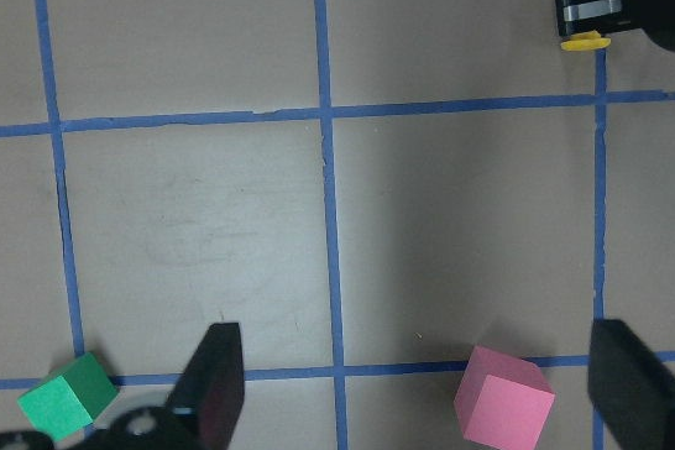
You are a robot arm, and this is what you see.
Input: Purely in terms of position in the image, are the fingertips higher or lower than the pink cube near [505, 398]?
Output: The fingertips are higher in the image.
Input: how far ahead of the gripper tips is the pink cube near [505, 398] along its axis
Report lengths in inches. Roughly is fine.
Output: That'd be 11 inches.
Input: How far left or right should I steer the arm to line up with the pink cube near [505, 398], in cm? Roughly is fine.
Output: Just about 9 centimetres to the right.
